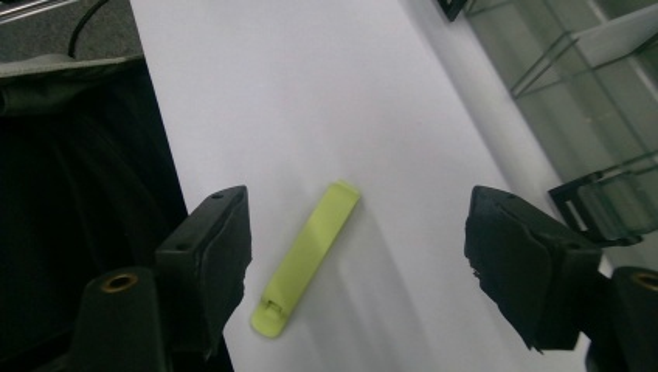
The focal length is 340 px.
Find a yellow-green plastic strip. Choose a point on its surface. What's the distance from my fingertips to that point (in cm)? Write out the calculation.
Where the fingertips would meet: pixel (355, 205), depth: about 11.2 cm
Yellow-green plastic strip: pixel (306, 258), depth: about 12.9 cm
Forward = object depth - fingertip depth = 12.9 - 11.2 = 1.7 cm
Right of the fingertips: about -1.7 cm
Down from the fingertips: about 2.1 cm
Total distance = sqrt(forward^2 + right^2 + down^2) = sqrt(1.7^2 + (-1.7)^2 + 2.1^2) = 3.2 cm
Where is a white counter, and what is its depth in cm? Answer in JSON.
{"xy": [311, 93], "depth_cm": 15.9}
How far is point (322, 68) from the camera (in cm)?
16.2
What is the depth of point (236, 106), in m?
0.158
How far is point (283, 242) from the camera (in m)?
0.142
